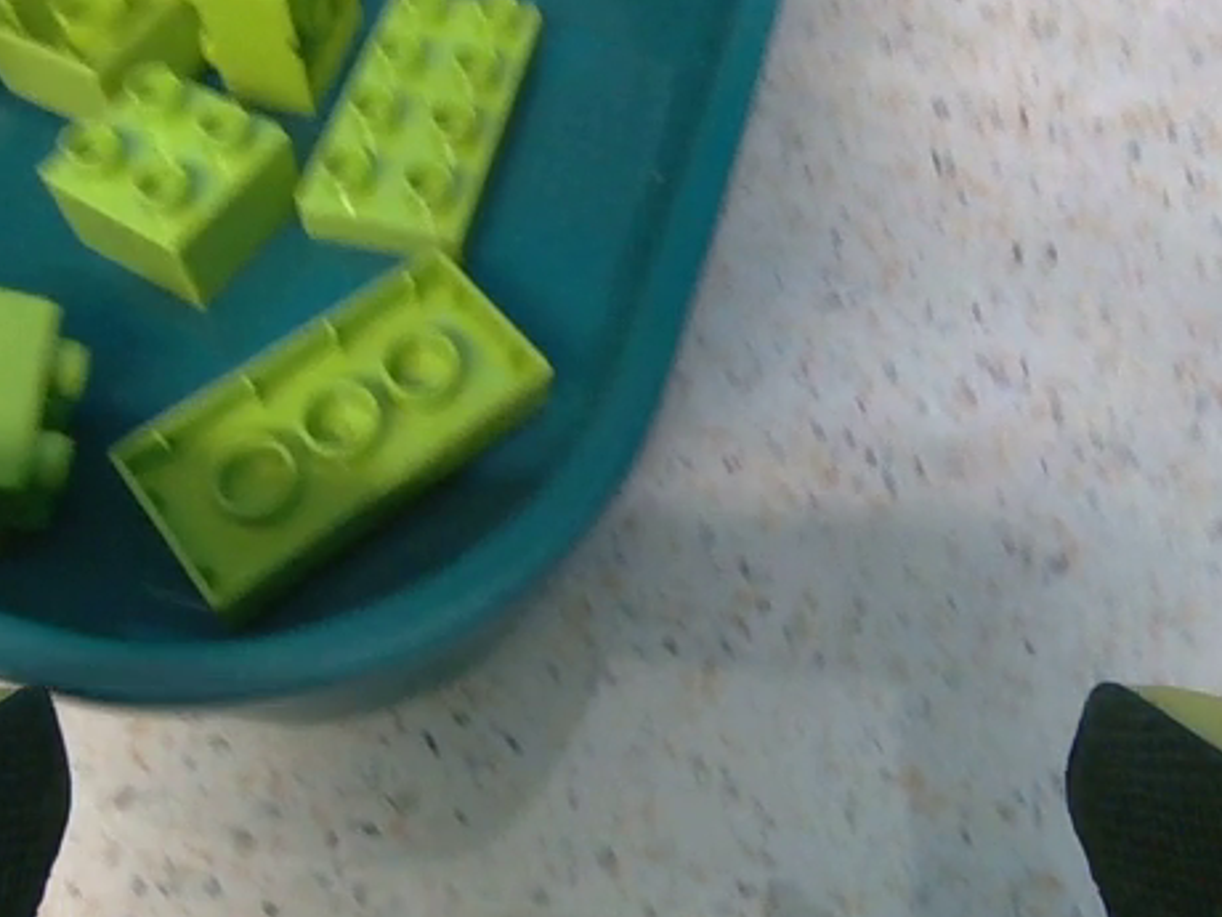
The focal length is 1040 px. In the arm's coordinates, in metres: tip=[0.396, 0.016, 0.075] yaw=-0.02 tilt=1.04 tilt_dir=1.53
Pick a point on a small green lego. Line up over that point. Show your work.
Small green lego: at (88, 6)
Going straight down, the gripper lands at: (552, 848)
Error right in the picture: about -0.089 m
Error up in the picture: about 0.144 m
Picture right, in the arm's axes = (cos(yaw), sin(yaw)) = (cos(-0.02), sin(-0.02)) = (1.000, -0.020)
Picture up, in the arm's axes = (-sin(yaw), cos(yaw)) = (0.020, 1.000)
Move = error right * picture right + error up * picture up = -0.089 * (1.000, -0.020) + 0.144 * (0.020, 1.000) = (-0.086, 0.146) m
New position = tip + move = (0.396, 0.016) + (-0.086, 0.146) = (0.310, 0.162) m
Length of the move = sqrt((-0.086)^2 + 0.146^2) = 0.169 m
Lined up already (within 0.02 m)? 0.169 >= 0.02, so no
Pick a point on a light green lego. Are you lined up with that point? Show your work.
Light green lego: at (296, 450)
Going straight down, the gripper lands at: (552, 848)
Error right in the picture: about -0.040 m
Error up in the picture: about 0.054 m
Picture right, in the arm's axes = (cos(yaw), sin(yaw)) = (cos(-0.02), sin(-0.02)) = (1.000, -0.020)
Picture up, in the arm's axes = (-sin(yaw), cos(yaw)) = (0.020, 1.000)
Move = error right * picture right + error up * picture up = -0.040 * (1.000, -0.020) + 0.054 * (0.020, 1.000) = (-0.039, 0.055) m
New position = tip + move = (0.396, 0.016) + (-0.039, 0.055) = (0.357, 0.071) m
Length of the move = sqrt((-0.039)^2 + 0.055^2) = 0.067 m
Lined up (within 0.02 m)? 0.067 >= 0.02, so no
